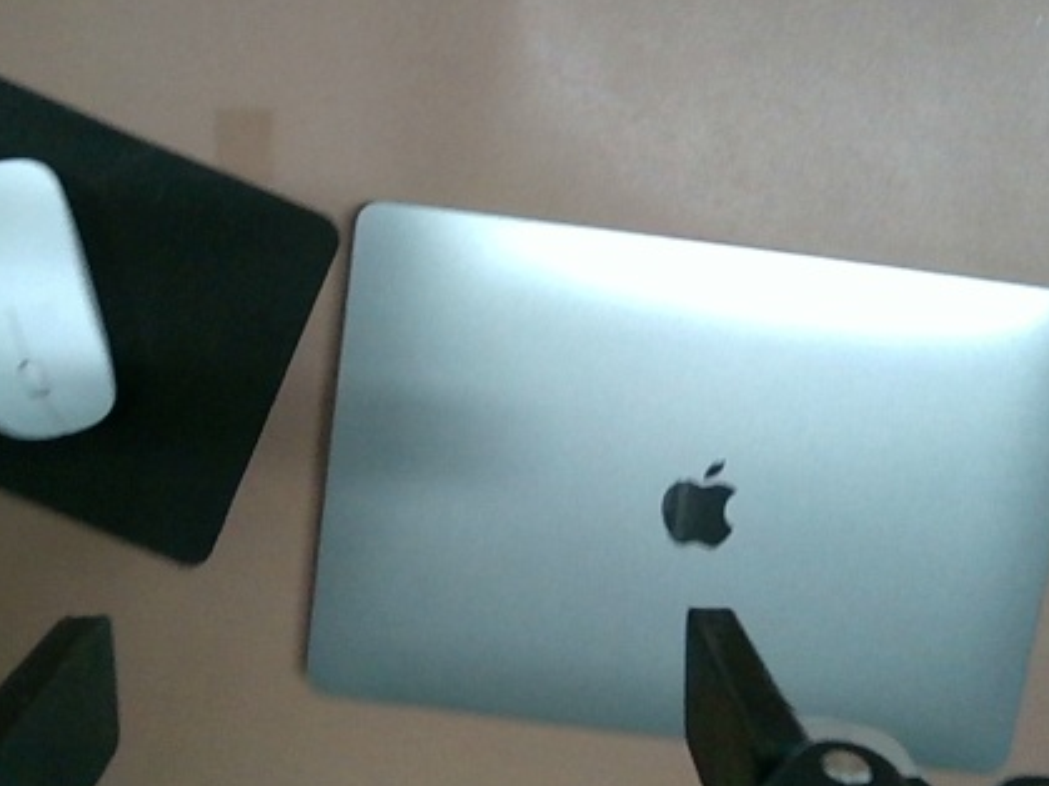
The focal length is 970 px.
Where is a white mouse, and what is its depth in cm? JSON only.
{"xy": [21, 296], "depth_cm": 37.4}
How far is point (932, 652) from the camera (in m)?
0.41
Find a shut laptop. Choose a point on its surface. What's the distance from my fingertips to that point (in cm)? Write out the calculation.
Where the fingertips would meet: at (405, 632), depth ≈ 16.4 cm
Shut laptop: at (697, 484), depth ≈ 39.7 cm
Forward = object depth - fingertip depth = 39.7 - 16.4 = 23.3 cm
Right of the fingertips ≈ 10.5 cm
Down from the fingertips ≈ 2.7 cm
Total distance = sqrt(forward^2 + right^2 + down^2) = sqrt(23.3^2 + 10.5^2 + 2.7^2) = 25.7 cm
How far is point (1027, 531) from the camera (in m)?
0.40
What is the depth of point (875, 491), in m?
0.40
